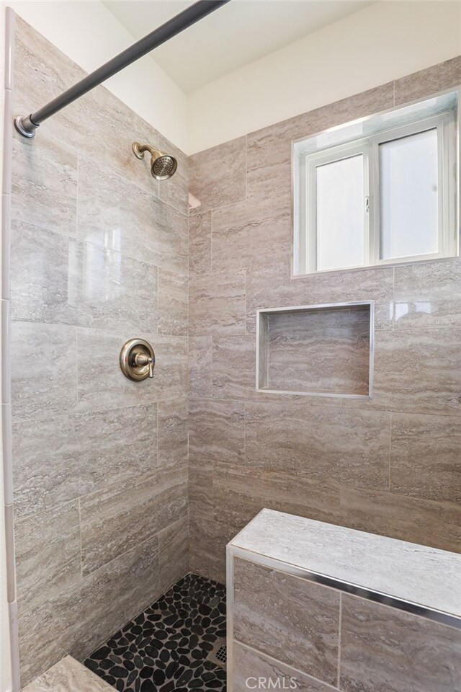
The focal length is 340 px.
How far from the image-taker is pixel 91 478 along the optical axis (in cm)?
134

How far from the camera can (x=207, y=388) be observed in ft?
6.05

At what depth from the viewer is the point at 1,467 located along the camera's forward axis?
1054 mm

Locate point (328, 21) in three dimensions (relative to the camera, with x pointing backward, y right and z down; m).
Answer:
(-1.50, 0.43, -1.44)

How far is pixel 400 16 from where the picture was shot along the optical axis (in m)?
1.37

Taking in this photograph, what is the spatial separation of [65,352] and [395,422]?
4.33 ft

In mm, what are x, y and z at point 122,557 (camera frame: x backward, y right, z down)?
(-1470, -468, 920)

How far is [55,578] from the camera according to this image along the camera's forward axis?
47.4 inches

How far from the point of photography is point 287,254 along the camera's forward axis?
1.61m

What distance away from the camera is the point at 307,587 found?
0.89 m

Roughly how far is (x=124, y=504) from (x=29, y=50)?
174cm

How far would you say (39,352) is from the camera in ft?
3.82

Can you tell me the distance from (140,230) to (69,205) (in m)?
0.37

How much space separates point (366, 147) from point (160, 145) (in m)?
1.01

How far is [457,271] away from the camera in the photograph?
1.27 m

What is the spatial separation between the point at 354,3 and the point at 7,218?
1639mm

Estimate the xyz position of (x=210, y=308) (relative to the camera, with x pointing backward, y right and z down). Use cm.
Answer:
(-184, -11, -21)

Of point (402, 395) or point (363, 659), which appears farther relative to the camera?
point (402, 395)

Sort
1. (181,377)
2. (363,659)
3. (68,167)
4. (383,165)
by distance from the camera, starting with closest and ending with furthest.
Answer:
(363,659) → (68,167) → (383,165) → (181,377)

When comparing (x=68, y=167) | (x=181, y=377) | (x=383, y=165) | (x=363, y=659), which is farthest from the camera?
(x=181, y=377)

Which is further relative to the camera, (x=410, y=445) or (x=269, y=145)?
(x=269, y=145)

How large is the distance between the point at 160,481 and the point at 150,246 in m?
1.17

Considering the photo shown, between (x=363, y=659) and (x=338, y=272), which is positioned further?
(x=338, y=272)
